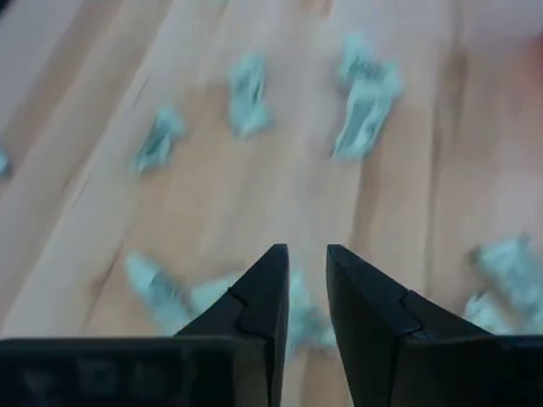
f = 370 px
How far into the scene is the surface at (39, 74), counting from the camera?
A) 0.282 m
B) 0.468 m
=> A
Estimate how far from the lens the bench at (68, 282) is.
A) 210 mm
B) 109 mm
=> A
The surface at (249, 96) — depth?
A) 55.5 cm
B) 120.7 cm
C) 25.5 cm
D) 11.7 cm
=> C
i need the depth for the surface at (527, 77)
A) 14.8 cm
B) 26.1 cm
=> B
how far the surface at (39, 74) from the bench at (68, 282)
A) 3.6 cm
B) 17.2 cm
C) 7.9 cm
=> B
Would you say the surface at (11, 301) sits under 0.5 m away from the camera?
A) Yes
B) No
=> A
